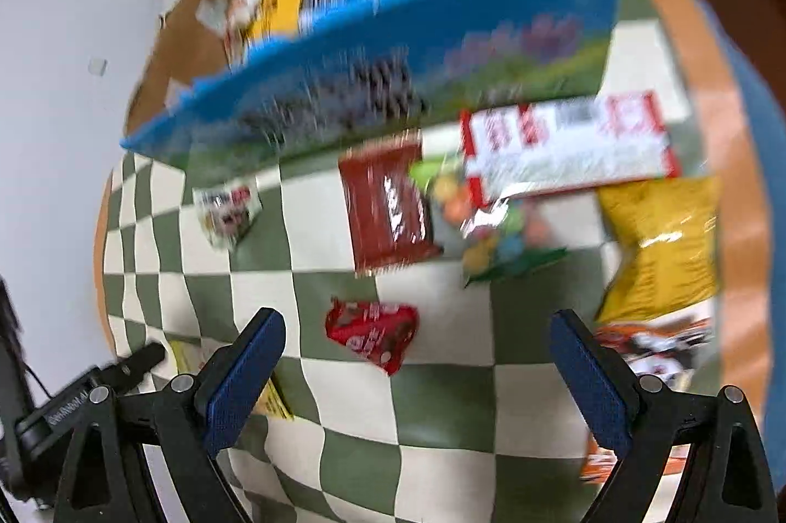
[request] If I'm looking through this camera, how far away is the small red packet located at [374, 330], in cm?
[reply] 22.5
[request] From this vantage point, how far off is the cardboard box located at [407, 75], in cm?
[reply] 16.7
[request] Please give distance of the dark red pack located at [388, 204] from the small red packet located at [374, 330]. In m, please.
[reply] 0.090
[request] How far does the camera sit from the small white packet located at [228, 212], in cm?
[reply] 27.9
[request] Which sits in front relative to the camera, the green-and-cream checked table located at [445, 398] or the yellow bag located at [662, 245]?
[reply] yellow bag
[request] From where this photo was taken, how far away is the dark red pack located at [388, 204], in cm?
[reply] 24.0
